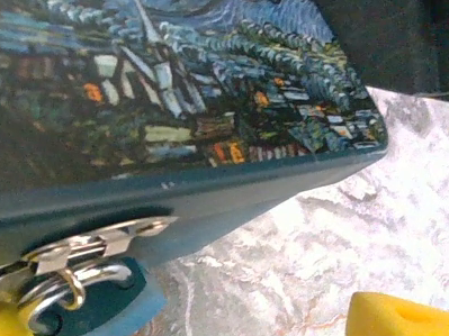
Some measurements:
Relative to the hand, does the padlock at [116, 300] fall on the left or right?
Left
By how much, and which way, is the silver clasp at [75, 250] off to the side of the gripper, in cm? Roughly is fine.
Left by 2 cm
